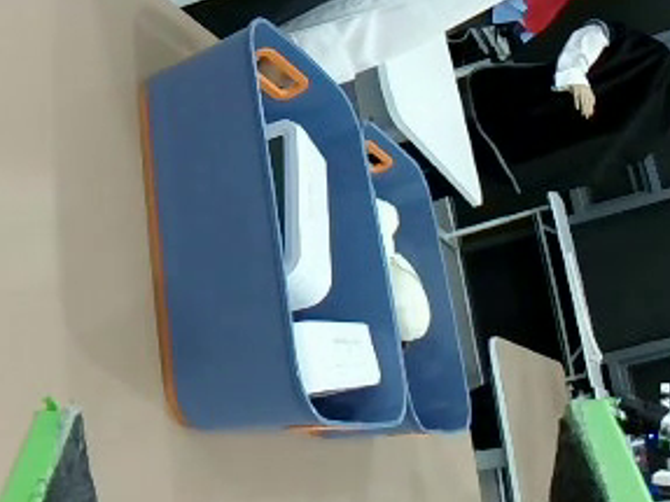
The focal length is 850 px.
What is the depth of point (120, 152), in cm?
54.3
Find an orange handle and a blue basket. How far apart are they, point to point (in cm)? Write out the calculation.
Orange handle: at (285, 85), depth ≈ 67.4 cm
Blue basket: at (208, 108), depth ≈ 55.0 cm
Offset in the image plane ≈ 5.9 cm
Depth offset = 67.4 - 55.0 = 12.4 cm
Total distance = sqrt(offset in the image plane^2 + depth offset^2) = sqrt(5.9^2 + 12.4^2) = 13.7 cm
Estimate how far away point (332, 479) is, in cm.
69.7
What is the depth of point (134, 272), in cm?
52.1
